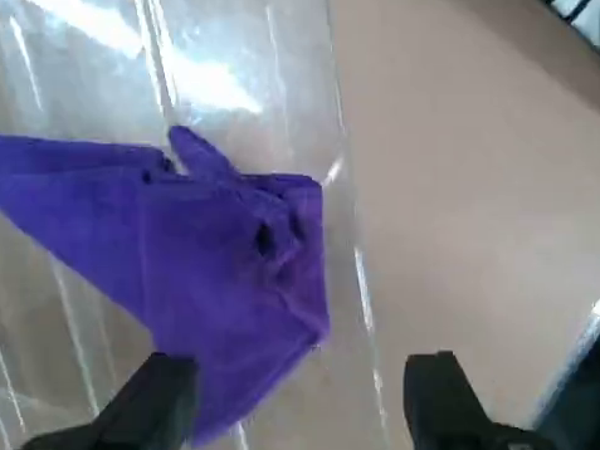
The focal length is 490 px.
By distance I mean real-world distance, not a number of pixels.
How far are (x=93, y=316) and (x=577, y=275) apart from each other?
1.364ft

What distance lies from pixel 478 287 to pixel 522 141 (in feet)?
0.432

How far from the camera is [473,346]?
0.432 meters

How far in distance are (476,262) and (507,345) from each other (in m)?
0.090

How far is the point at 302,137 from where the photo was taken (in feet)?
1.213

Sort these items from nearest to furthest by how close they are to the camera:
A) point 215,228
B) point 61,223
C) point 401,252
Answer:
point 215,228, point 61,223, point 401,252

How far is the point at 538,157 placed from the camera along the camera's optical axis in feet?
1.321

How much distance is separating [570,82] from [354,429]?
0.353 metres

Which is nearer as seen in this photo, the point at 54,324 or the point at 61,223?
the point at 61,223

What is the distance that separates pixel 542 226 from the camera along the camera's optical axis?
0.417m

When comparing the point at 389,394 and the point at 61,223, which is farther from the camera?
the point at 389,394

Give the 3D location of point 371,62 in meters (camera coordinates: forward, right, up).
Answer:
(0.365, 0.055, 0.125)

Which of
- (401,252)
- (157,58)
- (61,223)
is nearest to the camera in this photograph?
(61,223)

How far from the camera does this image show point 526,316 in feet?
1.424

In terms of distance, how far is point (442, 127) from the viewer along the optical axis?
384 mm

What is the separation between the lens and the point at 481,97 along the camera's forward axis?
1.259ft

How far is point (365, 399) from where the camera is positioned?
425mm

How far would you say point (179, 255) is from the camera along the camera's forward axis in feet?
0.749

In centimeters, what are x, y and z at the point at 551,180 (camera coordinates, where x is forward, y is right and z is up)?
(40.9, 22.0, 3.9)

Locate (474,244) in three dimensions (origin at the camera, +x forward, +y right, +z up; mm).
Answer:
(411, 151, -17)

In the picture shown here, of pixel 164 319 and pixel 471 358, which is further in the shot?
pixel 471 358

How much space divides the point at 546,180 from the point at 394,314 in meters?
0.177

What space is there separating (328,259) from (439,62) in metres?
0.180
